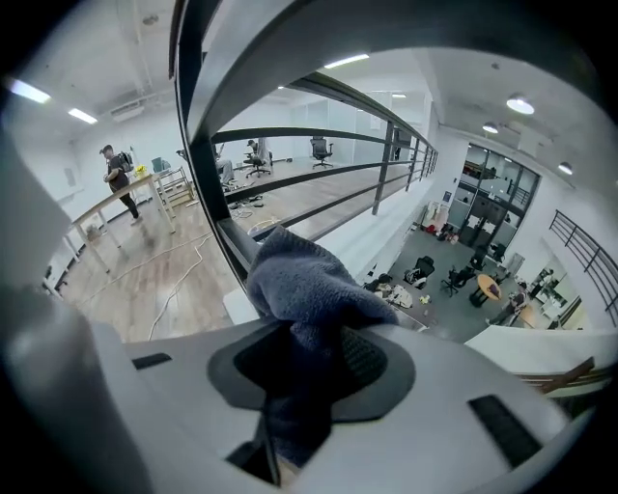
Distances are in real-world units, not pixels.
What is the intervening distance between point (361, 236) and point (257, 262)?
1.114m

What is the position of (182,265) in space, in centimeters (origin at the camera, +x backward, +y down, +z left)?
(-104.7, 20.0, 114.1)

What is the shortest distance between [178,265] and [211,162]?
1344 mm

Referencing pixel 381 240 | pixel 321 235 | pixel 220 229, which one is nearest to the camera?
pixel 220 229

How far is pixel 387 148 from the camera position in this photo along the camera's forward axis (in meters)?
1.029

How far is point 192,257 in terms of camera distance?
1.136 metres

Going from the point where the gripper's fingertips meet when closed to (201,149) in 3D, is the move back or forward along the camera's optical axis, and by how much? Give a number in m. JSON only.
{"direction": "forward", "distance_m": 0.096}

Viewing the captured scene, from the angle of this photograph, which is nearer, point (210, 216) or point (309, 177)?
point (210, 216)

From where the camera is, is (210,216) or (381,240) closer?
(210,216)

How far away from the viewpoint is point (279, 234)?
0.355 ft

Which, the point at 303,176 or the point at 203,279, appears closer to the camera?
the point at 303,176

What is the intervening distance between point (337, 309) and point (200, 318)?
0.995 meters

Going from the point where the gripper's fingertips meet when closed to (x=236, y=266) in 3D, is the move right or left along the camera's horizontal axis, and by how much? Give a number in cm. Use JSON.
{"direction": "left", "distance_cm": 19.5}

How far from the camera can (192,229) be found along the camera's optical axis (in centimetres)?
157.2

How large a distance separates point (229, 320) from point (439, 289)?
18.466 feet

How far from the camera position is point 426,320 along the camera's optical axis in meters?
2.419

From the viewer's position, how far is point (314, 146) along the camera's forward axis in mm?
4067

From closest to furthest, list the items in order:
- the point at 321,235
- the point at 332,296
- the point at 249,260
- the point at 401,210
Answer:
1. the point at 332,296
2. the point at 249,260
3. the point at 321,235
4. the point at 401,210

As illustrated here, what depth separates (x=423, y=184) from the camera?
2732 millimetres

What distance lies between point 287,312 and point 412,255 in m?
6.375

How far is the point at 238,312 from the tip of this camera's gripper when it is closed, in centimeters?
72.9

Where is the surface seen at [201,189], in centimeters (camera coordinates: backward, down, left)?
(-23.4, -10.4, 21.0)

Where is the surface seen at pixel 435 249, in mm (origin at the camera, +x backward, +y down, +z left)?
(-5248, 265, -5506)

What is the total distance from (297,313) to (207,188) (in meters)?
0.287

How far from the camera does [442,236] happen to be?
5700mm

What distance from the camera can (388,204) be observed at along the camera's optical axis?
5.489ft

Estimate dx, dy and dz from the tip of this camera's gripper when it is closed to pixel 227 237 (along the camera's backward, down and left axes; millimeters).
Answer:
(-130, -63, 138)
